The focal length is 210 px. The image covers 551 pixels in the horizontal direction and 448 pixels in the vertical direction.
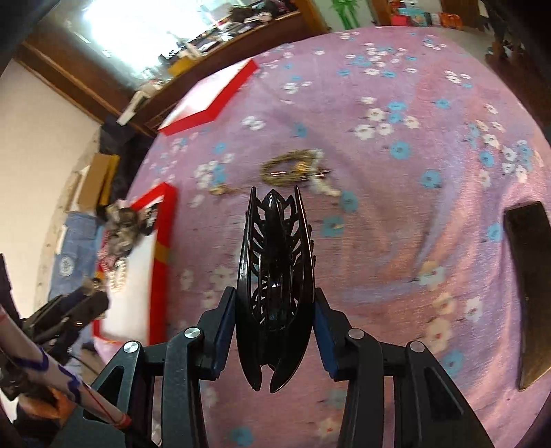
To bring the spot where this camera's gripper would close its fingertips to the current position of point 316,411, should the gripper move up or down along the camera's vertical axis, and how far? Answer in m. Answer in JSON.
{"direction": "down", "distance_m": 0.103}

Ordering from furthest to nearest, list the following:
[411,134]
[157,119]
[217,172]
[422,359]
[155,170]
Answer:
[157,119] → [155,170] → [217,172] → [411,134] → [422,359]

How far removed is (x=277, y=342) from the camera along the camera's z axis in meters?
0.10

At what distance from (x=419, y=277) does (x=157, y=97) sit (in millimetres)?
1182

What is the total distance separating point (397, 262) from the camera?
0.471 feet

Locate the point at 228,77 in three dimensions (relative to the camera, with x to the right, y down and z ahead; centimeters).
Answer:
(-10.8, -39.9, 40.4)

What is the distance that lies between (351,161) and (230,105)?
33.0 cm

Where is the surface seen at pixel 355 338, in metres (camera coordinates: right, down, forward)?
(0.033, 0.040, 0.073)

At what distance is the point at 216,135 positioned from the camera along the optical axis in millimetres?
355

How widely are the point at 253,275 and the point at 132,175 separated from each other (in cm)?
124.1

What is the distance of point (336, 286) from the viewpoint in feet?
0.53

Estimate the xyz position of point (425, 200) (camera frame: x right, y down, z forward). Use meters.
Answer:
(0.133, -0.033, 0.146)

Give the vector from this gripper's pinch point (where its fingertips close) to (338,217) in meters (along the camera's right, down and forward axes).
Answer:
(0.058, -0.054, 0.053)

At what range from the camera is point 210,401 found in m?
0.17

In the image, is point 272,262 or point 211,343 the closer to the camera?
point 211,343

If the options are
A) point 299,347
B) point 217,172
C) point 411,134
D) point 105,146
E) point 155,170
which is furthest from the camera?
point 105,146

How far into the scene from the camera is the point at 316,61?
31.9 cm

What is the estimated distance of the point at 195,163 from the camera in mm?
349

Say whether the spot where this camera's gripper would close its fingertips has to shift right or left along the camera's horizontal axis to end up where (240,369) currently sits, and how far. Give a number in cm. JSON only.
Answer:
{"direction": "left", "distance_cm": 3.1}

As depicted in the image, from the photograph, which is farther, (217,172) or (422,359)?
(217,172)

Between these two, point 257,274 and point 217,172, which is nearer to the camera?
point 257,274

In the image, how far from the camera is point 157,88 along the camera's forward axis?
711 millimetres

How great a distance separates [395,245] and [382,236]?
14 millimetres

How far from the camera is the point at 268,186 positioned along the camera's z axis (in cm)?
23.8

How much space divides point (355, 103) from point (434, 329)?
0.27 meters

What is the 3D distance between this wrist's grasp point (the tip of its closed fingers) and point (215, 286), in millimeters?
112

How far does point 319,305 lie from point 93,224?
1507mm
